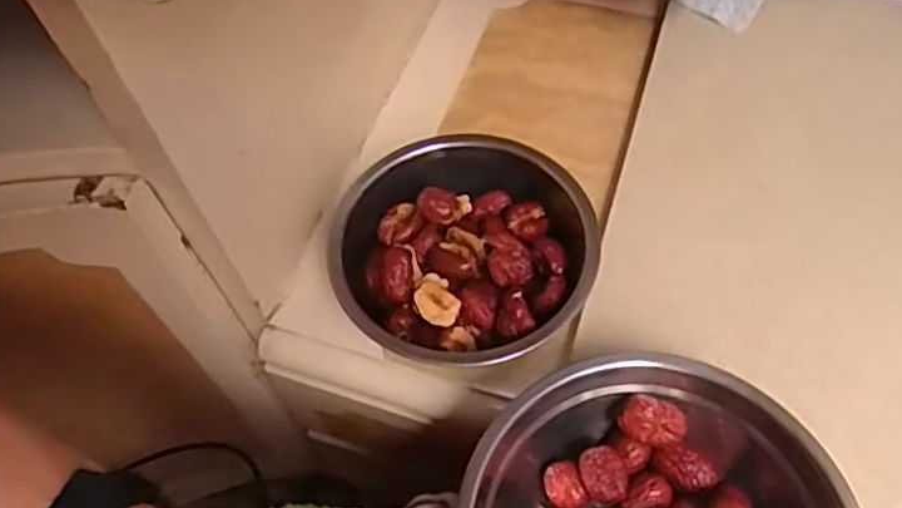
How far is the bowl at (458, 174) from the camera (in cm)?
48.7
